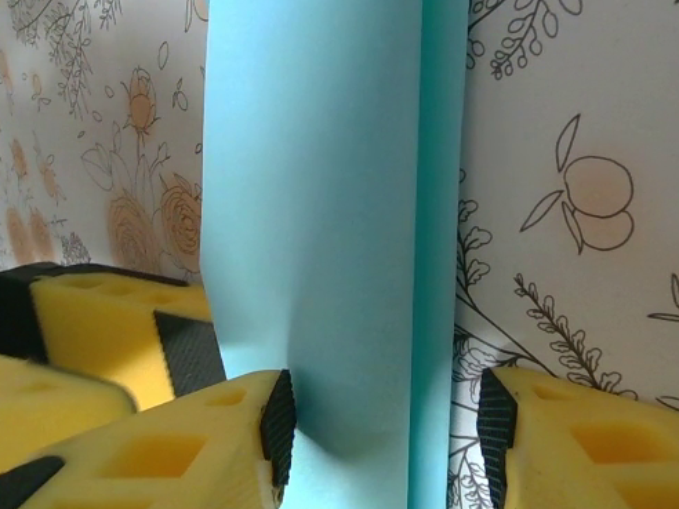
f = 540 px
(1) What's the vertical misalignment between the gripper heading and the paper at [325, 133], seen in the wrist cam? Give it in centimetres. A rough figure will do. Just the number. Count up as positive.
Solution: 5
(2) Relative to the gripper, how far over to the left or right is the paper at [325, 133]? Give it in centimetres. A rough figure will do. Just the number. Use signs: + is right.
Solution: -1
